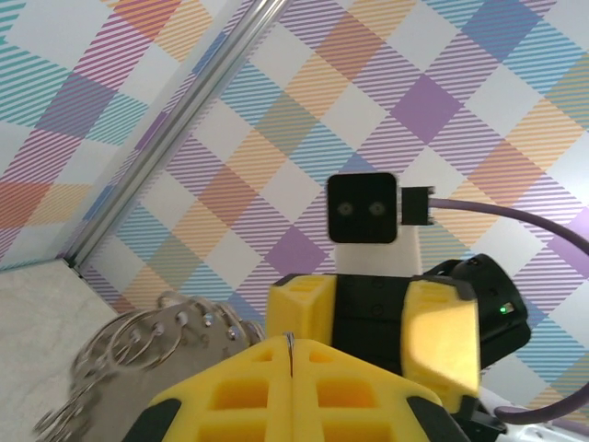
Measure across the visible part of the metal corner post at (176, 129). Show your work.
Real span: about 4.5 cm
Edge pixels: (165, 121), (185, 136)
Span in the image = sqrt((185 - 165)^2 + (136 - 121)^2) = 25 px
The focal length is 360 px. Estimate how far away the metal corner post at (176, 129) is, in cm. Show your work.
Distance = focal length * real span / span in the image = 360 * 4.5 / 25 = 64.8 cm
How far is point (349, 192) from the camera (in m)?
0.213
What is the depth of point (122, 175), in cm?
69.4
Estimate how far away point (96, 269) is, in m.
0.762
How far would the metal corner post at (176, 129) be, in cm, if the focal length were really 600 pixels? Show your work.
Distance = focal length * real span / span in the image = 600 * 4.5 / 25 = 108.0 cm
